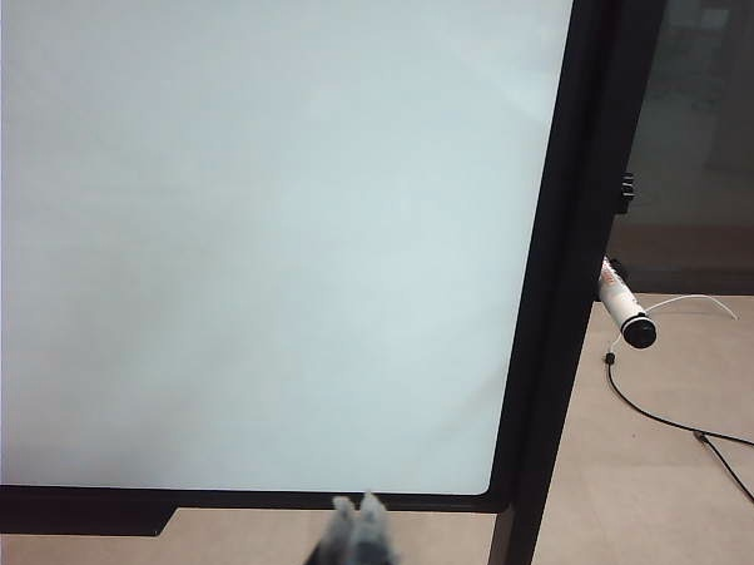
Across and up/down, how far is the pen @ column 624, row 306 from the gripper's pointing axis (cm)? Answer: right by 11.3 cm, down by 7.0 cm
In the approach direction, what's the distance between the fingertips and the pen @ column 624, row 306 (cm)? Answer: 18.1 cm
